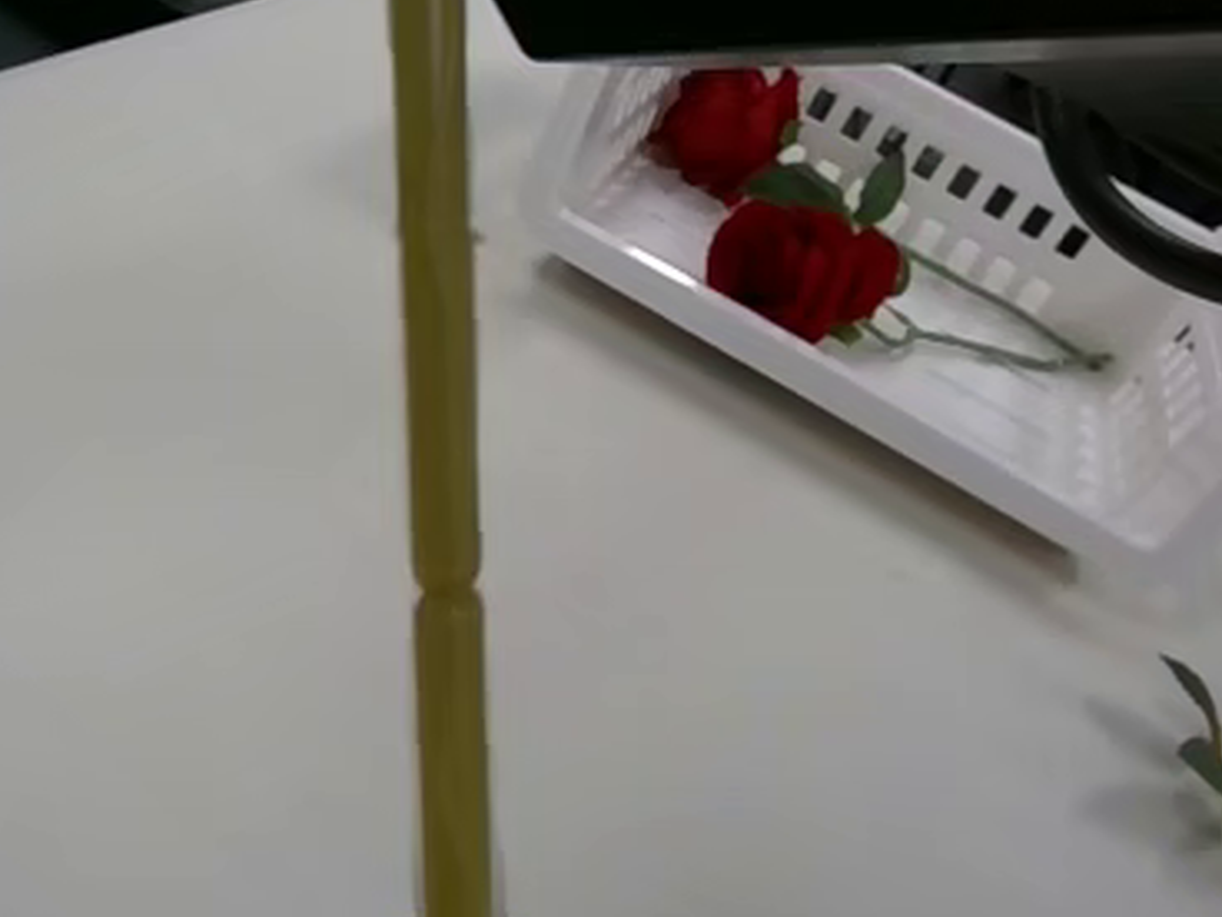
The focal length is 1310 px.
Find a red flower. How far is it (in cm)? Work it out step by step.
Position in the image: (795, 270)
Endpoints: (725, 219), (878, 306)
Apparent span = √((878 - 725)² + (306 - 219)²) = 176 px
Real span ≈ 8.8 cm
Depth = focal length × real span / apparent span = 1310 × 8.8 / 176 = 65.5 cm
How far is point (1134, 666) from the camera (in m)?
0.583
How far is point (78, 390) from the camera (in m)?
0.472
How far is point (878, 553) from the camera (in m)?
0.580
